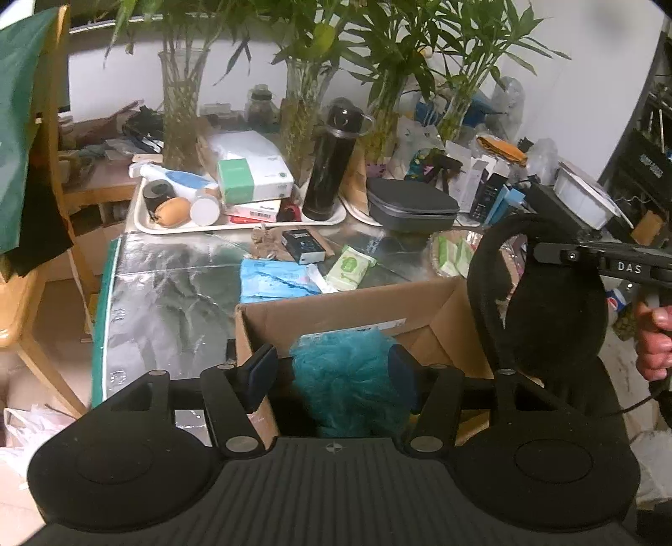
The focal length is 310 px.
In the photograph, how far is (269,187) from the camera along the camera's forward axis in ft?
1.787

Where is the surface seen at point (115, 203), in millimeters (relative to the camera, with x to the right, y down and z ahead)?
(-644, -225, 737)

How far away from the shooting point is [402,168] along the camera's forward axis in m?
0.820

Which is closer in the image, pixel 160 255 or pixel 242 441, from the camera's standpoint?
pixel 242 441

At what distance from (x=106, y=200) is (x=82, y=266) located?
0.657 feet

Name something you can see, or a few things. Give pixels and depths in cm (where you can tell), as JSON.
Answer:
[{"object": "silver foil table cover", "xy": [168, 290], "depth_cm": 42.2}, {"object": "open cardboard box", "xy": [423, 313], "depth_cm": 36.7}, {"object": "teal mesh bath pouf", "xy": [350, 378]}]

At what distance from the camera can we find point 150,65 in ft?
2.438

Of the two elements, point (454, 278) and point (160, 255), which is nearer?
point (454, 278)

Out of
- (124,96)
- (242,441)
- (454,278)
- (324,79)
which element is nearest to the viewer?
(242,441)

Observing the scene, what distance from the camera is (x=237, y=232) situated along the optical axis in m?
0.545

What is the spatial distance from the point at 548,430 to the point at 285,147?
27.06 inches

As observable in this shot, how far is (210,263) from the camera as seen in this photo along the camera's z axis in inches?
18.91

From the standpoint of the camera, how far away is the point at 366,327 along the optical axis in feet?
1.085

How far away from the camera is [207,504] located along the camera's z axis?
0.041 metres

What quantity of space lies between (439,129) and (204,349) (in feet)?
2.708

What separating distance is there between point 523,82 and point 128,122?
5.467ft

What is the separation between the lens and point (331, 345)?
0.906 feet

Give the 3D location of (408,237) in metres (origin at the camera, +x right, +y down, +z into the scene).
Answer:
(0.170, -0.094, 0.684)
